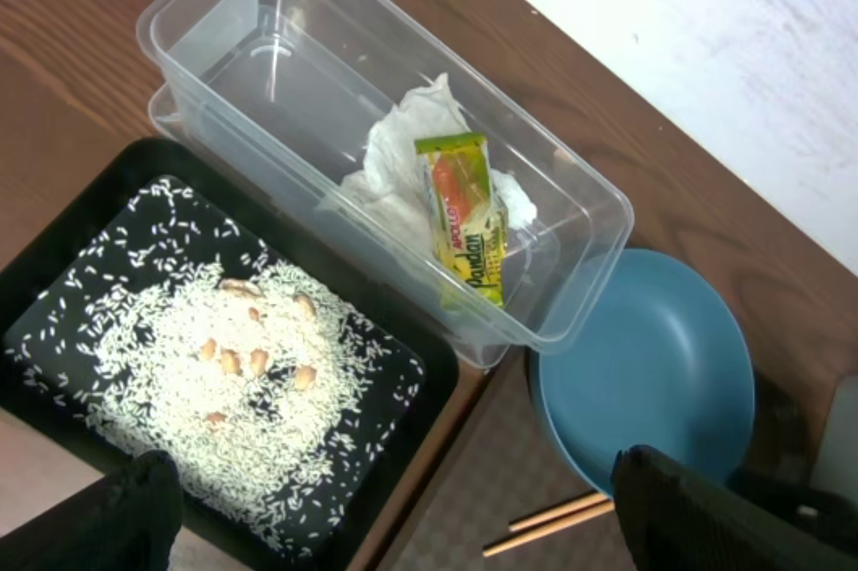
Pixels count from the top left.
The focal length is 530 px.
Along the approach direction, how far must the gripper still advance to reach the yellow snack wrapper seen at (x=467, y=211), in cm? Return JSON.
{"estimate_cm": 31.3}

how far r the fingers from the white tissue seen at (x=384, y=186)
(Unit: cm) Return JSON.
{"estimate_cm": 33.0}

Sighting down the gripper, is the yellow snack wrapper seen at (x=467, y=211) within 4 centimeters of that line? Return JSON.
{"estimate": false}

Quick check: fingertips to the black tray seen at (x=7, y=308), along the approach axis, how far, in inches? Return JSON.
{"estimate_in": 8.6}

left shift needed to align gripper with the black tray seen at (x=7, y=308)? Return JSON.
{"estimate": true}

